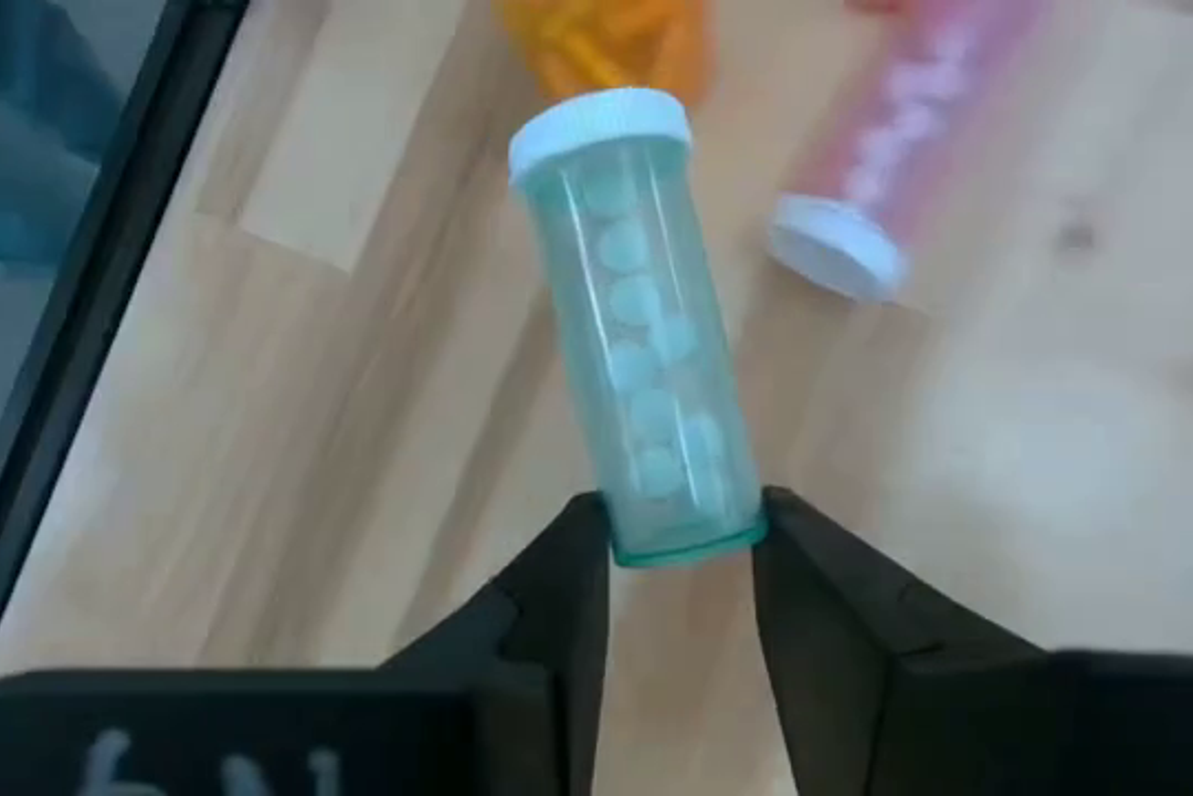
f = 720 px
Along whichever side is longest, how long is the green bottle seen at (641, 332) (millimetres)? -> 64 mm.
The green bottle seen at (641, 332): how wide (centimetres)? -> 2.3 cm.
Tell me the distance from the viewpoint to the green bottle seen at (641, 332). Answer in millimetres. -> 99 mm.
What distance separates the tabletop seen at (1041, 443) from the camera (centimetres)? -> 13.7 cm.
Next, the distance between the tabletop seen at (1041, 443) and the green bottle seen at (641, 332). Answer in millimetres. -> 90 mm.
